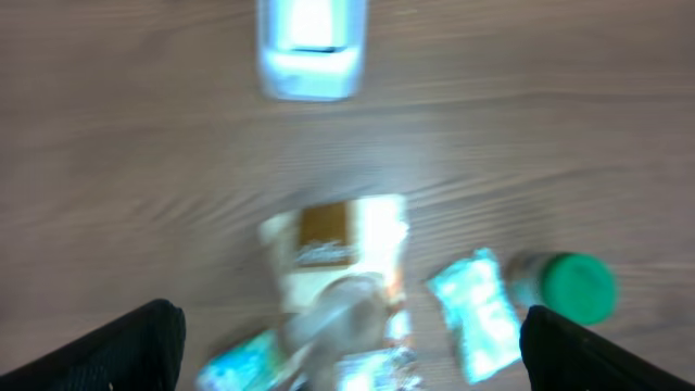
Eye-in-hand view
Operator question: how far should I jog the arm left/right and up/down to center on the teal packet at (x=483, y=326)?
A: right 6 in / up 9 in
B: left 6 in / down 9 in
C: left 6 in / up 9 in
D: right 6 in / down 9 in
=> D
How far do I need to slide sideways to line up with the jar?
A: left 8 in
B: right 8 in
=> B
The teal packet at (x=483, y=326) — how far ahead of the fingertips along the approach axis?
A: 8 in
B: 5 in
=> A
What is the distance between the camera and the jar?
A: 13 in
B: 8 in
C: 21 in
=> A
